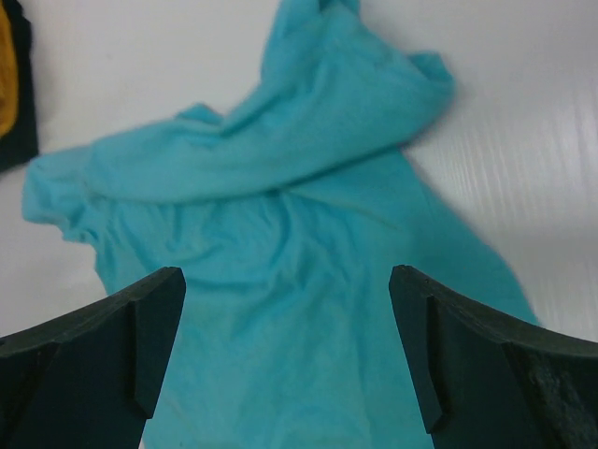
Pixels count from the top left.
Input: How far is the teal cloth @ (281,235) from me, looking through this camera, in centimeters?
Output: 28.8 centimeters.
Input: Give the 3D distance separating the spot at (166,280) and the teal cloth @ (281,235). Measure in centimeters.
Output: 16.3 centimeters.
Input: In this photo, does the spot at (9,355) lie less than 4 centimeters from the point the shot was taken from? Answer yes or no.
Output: No.
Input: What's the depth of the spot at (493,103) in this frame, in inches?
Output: 8.2 inches.
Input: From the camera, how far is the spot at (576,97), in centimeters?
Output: 18.8 centimeters.
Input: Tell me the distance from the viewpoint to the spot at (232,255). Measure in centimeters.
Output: 31.8 centimeters.
